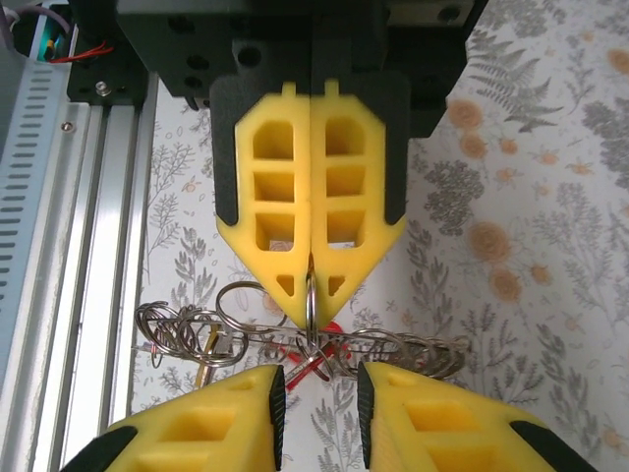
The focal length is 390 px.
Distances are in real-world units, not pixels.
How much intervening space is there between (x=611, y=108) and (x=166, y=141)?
0.491 m

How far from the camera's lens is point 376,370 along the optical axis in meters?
0.084

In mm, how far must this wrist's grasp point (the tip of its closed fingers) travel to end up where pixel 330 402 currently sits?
220

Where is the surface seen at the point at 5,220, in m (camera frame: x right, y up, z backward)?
(-0.266, 0.013, -0.323)

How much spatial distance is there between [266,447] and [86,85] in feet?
1.359

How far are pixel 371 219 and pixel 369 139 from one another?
0.021 metres

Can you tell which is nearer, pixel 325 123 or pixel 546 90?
pixel 325 123

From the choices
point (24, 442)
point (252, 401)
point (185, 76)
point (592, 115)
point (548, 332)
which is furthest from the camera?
point (592, 115)

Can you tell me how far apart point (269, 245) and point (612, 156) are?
450 mm

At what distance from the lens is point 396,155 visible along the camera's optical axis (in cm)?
10.1

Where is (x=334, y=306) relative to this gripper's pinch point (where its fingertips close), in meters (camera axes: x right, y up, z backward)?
(0.004, 0.016, -0.014)

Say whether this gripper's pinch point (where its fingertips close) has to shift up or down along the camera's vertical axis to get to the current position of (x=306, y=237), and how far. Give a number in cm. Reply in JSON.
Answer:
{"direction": "up", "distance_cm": 3.5}

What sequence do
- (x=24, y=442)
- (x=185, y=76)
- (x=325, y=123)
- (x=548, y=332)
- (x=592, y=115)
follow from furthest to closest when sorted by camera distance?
1. (x=592, y=115)
2. (x=548, y=332)
3. (x=24, y=442)
4. (x=185, y=76)
5. (x=325, y=123)

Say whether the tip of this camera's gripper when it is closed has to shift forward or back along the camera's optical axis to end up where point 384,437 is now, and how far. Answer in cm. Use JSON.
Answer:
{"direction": "back", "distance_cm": 2.8}

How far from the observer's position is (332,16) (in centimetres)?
9.9

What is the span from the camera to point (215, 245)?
1.087 feet

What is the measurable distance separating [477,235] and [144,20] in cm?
32.8

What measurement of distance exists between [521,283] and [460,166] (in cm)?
12.7

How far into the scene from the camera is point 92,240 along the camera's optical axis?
12.77 inches

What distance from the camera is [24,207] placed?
328 mm

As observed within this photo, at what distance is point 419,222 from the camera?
14.09 inches

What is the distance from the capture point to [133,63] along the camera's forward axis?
38.6 centimetres

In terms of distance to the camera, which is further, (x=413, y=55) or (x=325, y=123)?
(x=413, y=55)

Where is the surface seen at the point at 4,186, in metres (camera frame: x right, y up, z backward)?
(-0.275, 0.043, -0.334)

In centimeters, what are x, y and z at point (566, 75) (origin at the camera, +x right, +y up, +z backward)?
(29.5, 19.0, -44.9)

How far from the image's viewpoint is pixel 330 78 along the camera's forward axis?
98 millimetres
